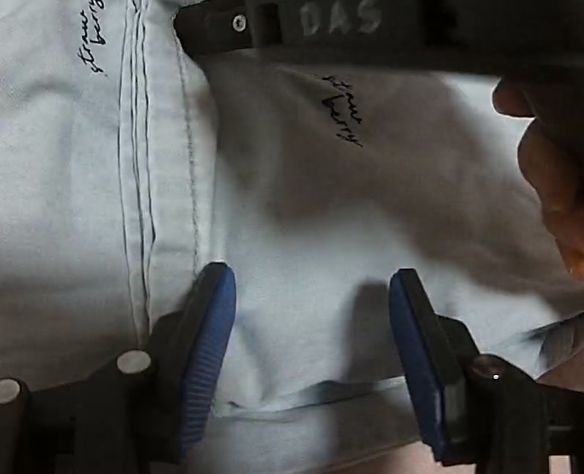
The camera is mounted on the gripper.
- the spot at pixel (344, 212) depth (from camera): 13 centimetres
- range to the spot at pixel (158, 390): 7 centimetres
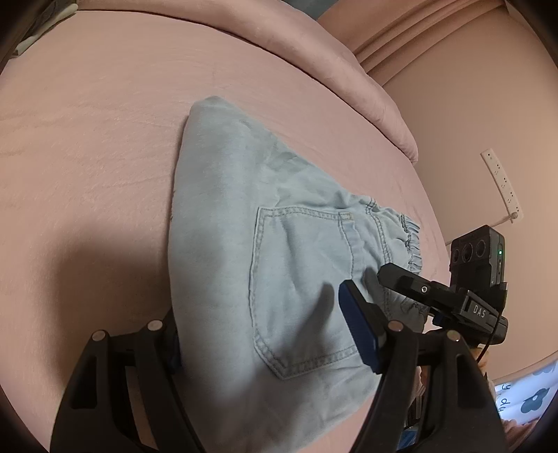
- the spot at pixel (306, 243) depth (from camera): 14 centimetres
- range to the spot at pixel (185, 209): 10 centimetres
